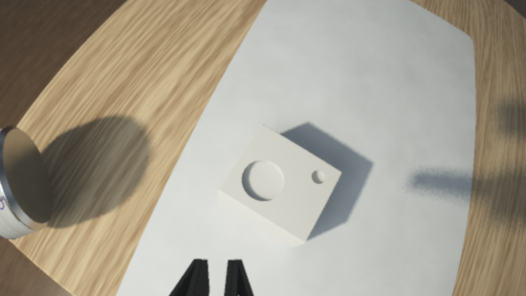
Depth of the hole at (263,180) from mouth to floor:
5 mm
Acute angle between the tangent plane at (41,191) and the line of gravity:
0°
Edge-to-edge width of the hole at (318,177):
11 mm
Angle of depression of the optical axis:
66°
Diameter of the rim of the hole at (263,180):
31 mm
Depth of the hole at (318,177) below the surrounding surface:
5 mm
